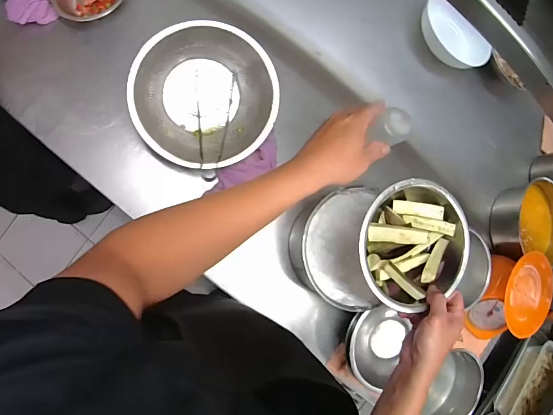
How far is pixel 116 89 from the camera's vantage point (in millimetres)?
673

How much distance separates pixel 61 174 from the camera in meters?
0.885

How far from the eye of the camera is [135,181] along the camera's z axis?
2.189 feet

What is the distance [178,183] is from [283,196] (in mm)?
309

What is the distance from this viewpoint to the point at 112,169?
2.161 feet

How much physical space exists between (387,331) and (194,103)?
552 mm

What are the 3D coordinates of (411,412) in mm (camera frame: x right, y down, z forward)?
(192, 258, 446)

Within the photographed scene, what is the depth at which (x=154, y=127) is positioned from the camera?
60.7cm

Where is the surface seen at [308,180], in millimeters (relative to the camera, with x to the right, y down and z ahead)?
(37, -30, 449)

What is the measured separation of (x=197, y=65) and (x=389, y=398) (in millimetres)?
606

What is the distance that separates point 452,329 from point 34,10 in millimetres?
926

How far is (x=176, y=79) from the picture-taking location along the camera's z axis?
645mm

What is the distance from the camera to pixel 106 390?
0.184m

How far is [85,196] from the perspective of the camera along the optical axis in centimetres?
111.3

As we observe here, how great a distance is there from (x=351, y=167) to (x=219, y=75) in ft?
1.079

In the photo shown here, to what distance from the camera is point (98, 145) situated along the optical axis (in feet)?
2.157

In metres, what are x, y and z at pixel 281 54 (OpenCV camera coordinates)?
(0.021, -0.298, 0.739)

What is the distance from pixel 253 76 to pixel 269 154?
14.1cm
